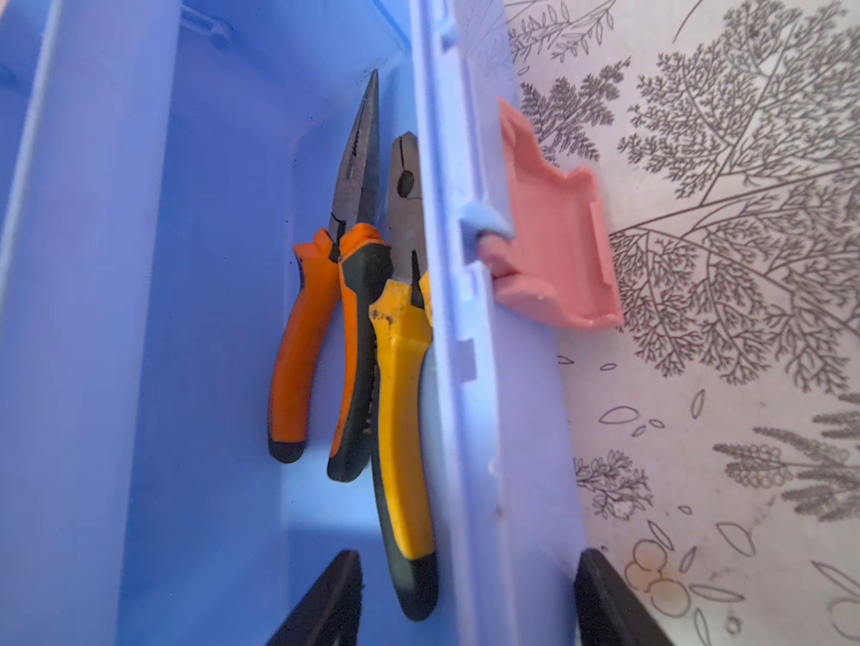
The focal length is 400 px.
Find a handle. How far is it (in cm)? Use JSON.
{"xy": [295, 362], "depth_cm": 16.3}
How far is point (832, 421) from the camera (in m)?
0.095
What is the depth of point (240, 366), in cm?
16.1
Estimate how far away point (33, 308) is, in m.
0.075
